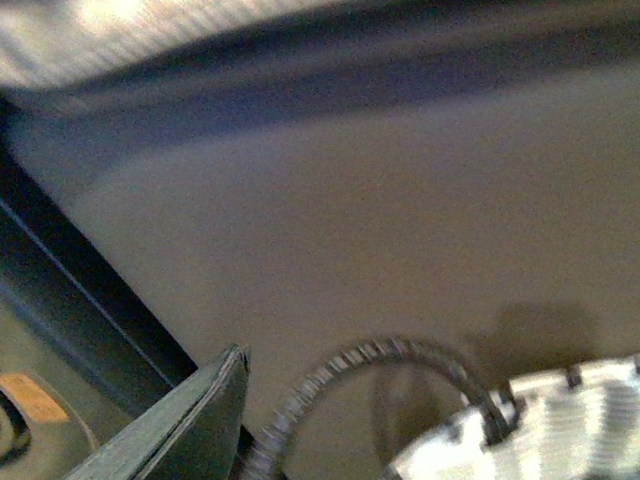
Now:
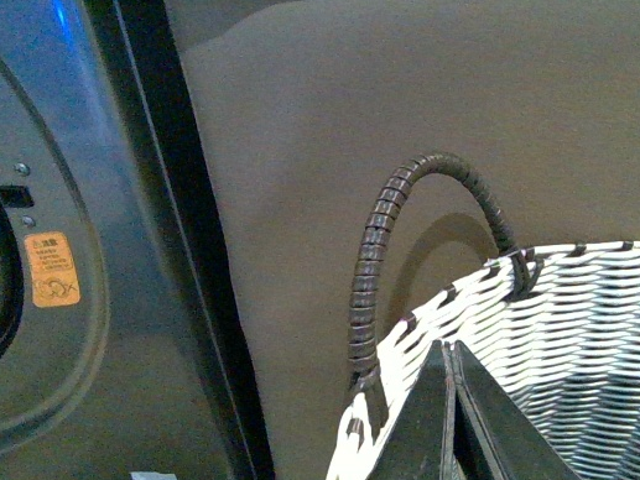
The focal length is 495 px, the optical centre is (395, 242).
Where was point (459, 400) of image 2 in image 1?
on the gripper
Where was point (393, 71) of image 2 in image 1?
[289, 207]
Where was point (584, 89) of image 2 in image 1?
[552, 202]
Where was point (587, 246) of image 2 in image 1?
[584, 374]
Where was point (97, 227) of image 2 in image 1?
[50, 371]
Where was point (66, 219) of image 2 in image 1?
[21, 365]
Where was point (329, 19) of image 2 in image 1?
[193, 162]
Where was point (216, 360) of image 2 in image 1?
hidden
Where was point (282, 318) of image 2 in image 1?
[267, 418]
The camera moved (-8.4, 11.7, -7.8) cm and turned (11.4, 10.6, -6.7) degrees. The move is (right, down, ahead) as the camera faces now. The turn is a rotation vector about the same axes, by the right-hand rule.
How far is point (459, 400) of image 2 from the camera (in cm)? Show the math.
In image 1: it moves with the camera, so can't triangulate
Depth by eye ≈ 8.0 cm
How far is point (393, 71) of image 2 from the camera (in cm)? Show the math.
In image 1: (289, 207)
Lens distortion: small
With the camera's turn undone = (289, 207) rotated by (-11.4, -10.6, 6.7) degrees = (187, 288)
Shift in y = 288 - 71 = 217 px
Pixels from centre = 288 - 242 = 46 px
Depth = (focal length * move down - pixels from centre * move ahead) / shift = (495 * 11.7 - 46 * (-7.8)) / 217 = (5791.5 - (-358.8)) / 217 = 6150.3 / 217 = 28.3 cm
